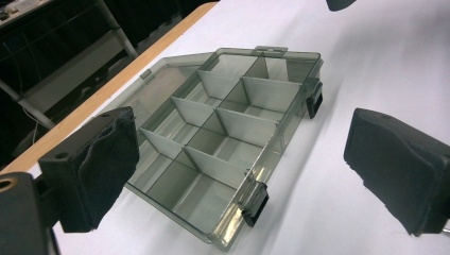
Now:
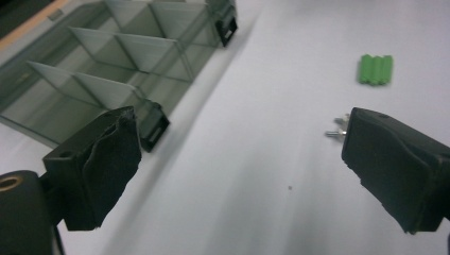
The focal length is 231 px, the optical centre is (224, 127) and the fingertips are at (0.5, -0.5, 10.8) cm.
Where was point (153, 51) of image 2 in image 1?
[250, 126]
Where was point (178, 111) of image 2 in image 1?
[273, 183]
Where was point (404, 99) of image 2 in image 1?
out of view
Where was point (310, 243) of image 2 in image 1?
out of view
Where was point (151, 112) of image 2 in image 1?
[259, 192]
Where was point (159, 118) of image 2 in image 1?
[264, 197]
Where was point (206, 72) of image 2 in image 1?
[296, 143]
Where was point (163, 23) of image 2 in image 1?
[250, 93]
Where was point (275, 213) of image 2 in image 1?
out of view
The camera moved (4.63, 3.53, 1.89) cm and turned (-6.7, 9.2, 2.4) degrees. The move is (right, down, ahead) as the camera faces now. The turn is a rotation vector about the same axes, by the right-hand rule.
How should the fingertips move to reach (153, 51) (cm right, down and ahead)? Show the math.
Same point in image 1: (250, 126)
Lens distortion: small
With the camera's turn undone = (250, 126) rotated by (6.7, -9.2, -2.4) degrees = (212, 99)
Disparity in x = 212 - 153 = 59 px
Pixels from centre = 212 - 224 = -12 px
Depth = (focal length * move right - pixels from centre * move ahead) / disparity = (231 * 4.63 - (-12) * 1.89) / 59 = (1069.53 - (-22.68)) / 59 = 1092.21 / 59 = 18.5 cm
Right of the camera = (x - centre x) * depth / focal length = (153 - 224) * 18.5 / 231 = -5.7 cm
Down from the camera = (y - centre y) * depth / focal length = (51 - 127) * 18.5 / 231 = -6.1 cm
Offset = (right, down, depth) - fingertips = (-5.7, -6.1, 18.5) - (0.5, -0.5, 10.8) = (-6.2, -5.6, 7.7) cm
Is that point where the fingertips would close? no
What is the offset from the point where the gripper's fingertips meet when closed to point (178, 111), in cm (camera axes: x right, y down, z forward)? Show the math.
Same point in image 1: (273, 183)
Lens distortion: small
With the camera's turn undone = (273, 183) rotated by (6.7, -9.2, -2.4) degrees = (236, 153)
Disparity in x = 236 - 178 = 58 px
Pixels from centre = 236 - 224 = 12 px
Depth = (focal length * move right - pixels from centre * move ahead) / disparity = (231 * 4.63 - 12 * 1.89) / 58 = (1069.53 - 22.68) / 58 = 1046.85 / 58 = 18.0 cm
Right of the camera = (x - centre x) * depth / focal length = (178 - 224) * 18.0 / 231 = -3.6 cm
Down from the camera = (y - centre y) * depth / focal length = (111 - 127) * 18.0 / 231 = -1.2 cm
Offset = (right, down, depth) - fingertips = (-3.6, -1.2, 18.0) - (0.5, -0.5, 10.8) = (-4.1, -0.7, 7.2) cm
Is that point where the fingertips would close? no
